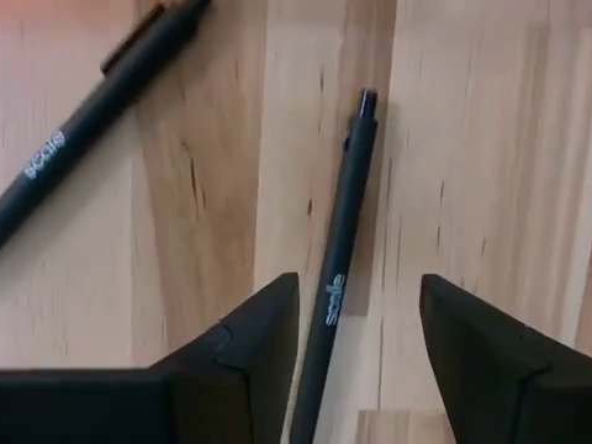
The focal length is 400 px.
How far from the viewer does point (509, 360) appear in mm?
61

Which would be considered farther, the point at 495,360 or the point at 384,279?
the point at 384,279

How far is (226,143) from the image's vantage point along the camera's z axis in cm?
14.4

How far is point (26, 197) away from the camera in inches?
5.48

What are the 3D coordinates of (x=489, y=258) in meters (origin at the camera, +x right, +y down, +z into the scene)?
(0.076, 0.014, 0.150)

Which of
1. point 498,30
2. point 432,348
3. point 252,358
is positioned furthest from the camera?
point 498,30

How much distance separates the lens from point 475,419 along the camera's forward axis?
7.3cm

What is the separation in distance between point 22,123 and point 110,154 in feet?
0.099

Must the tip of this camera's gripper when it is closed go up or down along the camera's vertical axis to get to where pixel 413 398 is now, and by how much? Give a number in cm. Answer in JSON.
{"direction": "down", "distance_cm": 5.3}

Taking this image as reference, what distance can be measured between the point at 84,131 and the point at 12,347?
8.6 centimetres

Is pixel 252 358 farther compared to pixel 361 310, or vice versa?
pixel 361 310

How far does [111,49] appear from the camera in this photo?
14.0cm

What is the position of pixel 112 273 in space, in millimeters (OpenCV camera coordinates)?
(-67, 19, 151)

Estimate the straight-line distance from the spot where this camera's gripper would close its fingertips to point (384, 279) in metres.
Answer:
0.046

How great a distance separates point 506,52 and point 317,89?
70 mm

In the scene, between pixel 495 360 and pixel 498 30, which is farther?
pixel 498 30

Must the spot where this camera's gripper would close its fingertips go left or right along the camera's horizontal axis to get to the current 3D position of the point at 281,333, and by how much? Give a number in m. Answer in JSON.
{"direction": "left", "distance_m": 0.022}

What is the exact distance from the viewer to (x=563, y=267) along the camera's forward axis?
0.151 meters

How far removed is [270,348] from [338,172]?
0.282 ft

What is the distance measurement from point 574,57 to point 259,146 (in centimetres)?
12.1

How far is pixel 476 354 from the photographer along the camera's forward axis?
7.2 centimetres

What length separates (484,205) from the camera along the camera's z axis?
147 mm

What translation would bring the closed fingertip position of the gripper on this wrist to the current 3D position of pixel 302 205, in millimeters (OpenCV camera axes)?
(-17, -26, 39)

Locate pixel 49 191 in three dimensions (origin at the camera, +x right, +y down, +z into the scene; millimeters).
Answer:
(-83, -10, 142)

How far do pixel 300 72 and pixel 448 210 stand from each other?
74mm

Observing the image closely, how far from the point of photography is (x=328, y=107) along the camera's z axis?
0.142 meters

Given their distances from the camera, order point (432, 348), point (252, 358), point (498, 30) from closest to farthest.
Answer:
point (252, 358), point (432, 348), point (498, 30)
